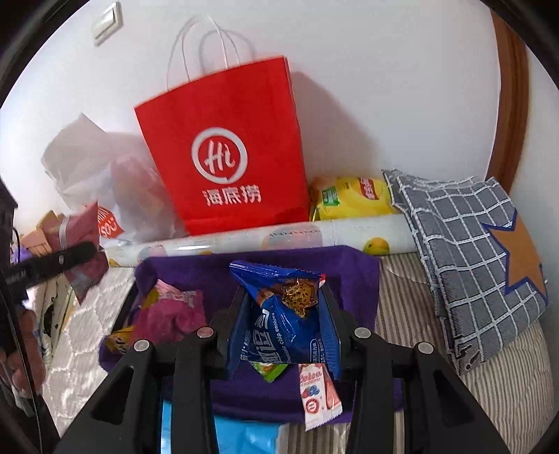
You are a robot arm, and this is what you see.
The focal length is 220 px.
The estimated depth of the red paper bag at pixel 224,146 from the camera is 26.1cm.
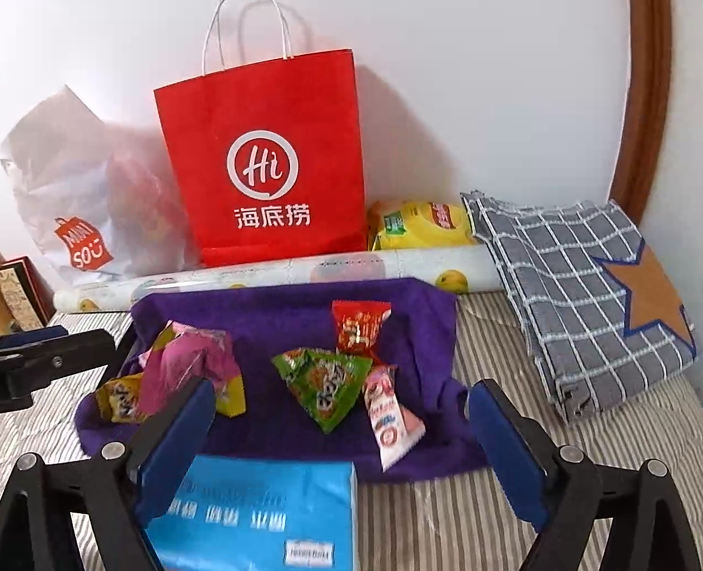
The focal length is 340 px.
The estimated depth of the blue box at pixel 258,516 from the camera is 15.9cm.
